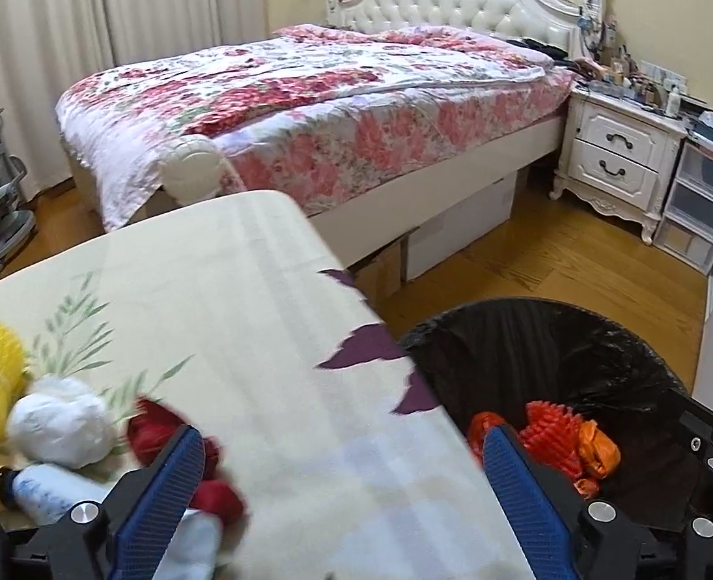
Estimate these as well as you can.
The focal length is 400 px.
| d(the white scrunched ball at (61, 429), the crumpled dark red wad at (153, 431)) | 4.6 cm |
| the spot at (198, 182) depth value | 51.8 cm |
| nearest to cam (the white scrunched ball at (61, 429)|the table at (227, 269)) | the white scrunched ball |
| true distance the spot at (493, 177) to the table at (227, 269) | 120.0 cm |
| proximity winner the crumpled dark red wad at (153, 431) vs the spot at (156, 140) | the crumpled dark red wad at (153, 431) |
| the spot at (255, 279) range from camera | 25.8 cm |
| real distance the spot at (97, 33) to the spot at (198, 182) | 251.7 cm |
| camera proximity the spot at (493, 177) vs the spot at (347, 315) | the spot at (347, 315) |
